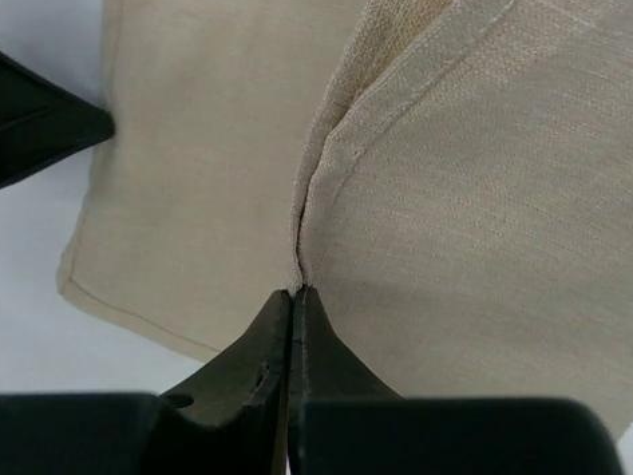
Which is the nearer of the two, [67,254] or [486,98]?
[486,98]

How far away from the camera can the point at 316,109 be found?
259mm

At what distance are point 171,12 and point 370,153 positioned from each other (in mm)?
144

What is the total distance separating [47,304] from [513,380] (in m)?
0.273

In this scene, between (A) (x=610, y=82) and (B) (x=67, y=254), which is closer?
(A) (x=610, y=82)

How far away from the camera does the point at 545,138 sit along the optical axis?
20.1 centimetres

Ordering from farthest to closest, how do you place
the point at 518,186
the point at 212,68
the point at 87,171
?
the point at 87,171 → the point at 212,68 → the point at 518,186

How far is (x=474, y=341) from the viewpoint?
235 millimetres

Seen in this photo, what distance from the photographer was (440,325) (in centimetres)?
23.1

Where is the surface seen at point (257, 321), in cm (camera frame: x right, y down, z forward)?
(-1.3, 1.8, 11.5)

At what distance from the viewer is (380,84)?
18.9cm

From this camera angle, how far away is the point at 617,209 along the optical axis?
0.209 meters

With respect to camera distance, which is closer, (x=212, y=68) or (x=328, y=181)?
(x=328, y=181)

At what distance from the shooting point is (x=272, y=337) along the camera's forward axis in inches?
4.10

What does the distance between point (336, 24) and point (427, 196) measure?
0.098 metres

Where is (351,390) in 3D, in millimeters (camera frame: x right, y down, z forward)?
(5, 23, 79)

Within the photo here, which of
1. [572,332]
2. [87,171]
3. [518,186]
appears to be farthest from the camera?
[87,171]

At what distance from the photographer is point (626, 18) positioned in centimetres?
17.6

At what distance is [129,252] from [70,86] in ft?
0.326

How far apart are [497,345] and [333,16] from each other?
16.9 centimetres

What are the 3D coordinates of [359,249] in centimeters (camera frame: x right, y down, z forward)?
(1.7, 0.5, 21.6)

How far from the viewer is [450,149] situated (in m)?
0.204

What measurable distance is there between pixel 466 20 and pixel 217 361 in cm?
15.0
